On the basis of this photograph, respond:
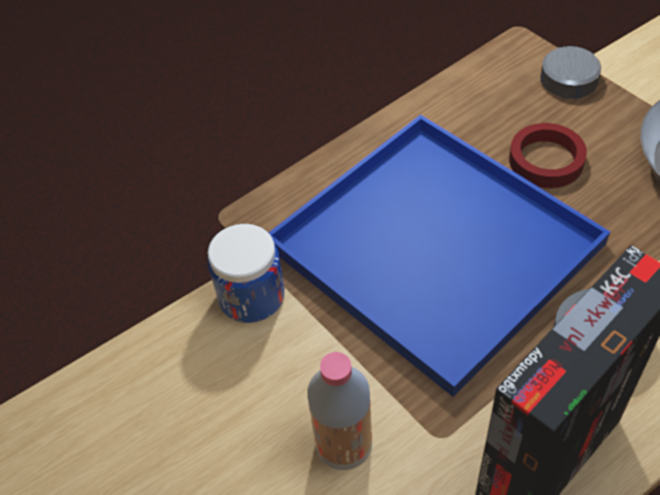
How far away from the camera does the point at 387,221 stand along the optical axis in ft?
3.687

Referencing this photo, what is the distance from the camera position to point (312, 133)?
7.167 ft

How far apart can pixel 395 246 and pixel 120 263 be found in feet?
3.402

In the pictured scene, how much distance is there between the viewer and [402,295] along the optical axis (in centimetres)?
105.0

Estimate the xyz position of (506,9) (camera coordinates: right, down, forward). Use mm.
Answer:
(512, -688, 2447)

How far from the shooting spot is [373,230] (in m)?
1.116

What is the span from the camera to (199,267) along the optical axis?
76.37 inches

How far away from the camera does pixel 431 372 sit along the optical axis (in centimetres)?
96.6

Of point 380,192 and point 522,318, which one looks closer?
point 522,318

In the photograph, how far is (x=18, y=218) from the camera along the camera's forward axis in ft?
6.778

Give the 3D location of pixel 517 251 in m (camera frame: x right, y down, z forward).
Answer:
(0.239, 0.005, 1.081)

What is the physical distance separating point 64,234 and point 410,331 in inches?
49.34

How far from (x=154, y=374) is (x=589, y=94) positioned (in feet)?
2.431

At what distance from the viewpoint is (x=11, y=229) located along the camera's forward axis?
6.708 ft

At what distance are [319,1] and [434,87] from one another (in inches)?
53.09

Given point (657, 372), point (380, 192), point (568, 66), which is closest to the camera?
point (657, 372)

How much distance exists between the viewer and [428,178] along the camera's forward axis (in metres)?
1.165

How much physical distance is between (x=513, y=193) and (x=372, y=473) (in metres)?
0.439

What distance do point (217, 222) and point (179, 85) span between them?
51.7 cm

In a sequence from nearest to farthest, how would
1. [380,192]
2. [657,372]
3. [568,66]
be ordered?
[657,372]
[380,192]
[568,66]

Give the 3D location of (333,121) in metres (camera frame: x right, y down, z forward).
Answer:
(0.009, -0.330, 2.208)
